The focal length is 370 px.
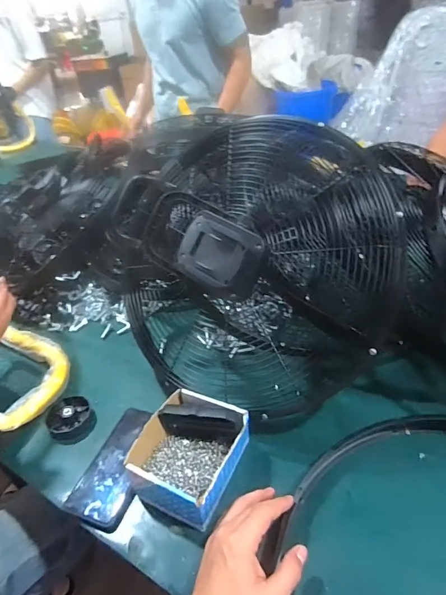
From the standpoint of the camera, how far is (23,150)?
82.10 inches

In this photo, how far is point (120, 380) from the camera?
26.11 inches

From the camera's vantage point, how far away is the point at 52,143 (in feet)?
7.470

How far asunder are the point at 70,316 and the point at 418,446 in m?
0.679

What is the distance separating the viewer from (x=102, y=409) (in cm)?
60.9

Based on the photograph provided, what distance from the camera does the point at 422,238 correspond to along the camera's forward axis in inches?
20.37

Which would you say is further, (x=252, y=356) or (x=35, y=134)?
(x=35, y=134)

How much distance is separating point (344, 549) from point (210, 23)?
157.0 centimetres

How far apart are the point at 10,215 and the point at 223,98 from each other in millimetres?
884

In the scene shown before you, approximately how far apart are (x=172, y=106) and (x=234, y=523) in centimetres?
156.7

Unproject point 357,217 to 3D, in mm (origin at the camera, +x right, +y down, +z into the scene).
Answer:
(192, -114, 535)

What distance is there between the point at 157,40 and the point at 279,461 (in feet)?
5.073

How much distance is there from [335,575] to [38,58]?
2606 millimetres

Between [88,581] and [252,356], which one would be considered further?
[88,581]

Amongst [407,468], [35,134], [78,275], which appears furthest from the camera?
[35,134]

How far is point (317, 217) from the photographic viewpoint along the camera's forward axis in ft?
1.867

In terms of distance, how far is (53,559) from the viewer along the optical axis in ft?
2.134

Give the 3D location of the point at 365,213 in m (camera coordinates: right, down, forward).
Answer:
(0.202, -0.119, 0.531)

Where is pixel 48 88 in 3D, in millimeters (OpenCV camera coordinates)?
(-1026, -1227, 2202)

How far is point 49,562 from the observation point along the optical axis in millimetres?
649

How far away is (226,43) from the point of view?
1.406m

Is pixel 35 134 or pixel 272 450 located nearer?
pixel 272 450

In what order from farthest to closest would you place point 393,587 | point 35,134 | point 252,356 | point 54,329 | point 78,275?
1. point 35,134
2. point 78,275
3. point 54,329
4. point 252,356
5. point 393,587
